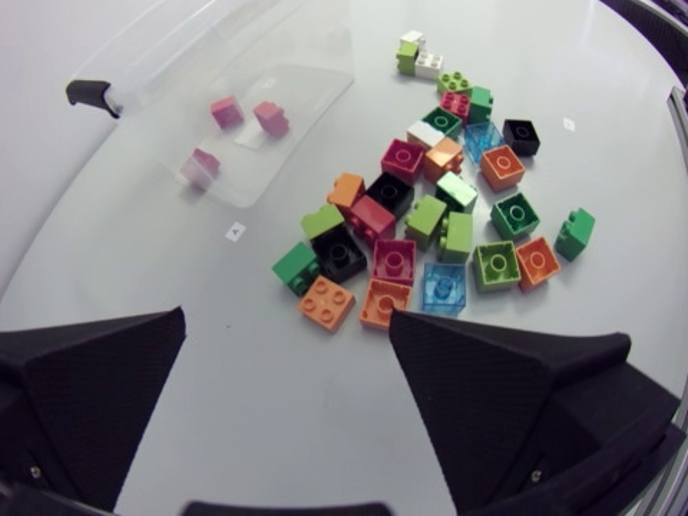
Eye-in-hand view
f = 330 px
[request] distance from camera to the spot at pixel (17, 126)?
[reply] Depth: 272 millimetres.
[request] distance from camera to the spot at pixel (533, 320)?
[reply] Depth: 226 millimetres.
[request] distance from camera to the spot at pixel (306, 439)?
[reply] Depth: 216 millimetres.
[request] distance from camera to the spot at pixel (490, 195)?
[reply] Depth: 274 millimetres.
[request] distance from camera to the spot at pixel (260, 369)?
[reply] Depth: 243 millimetres.
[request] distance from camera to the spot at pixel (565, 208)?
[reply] Depth: 257 millimetres.
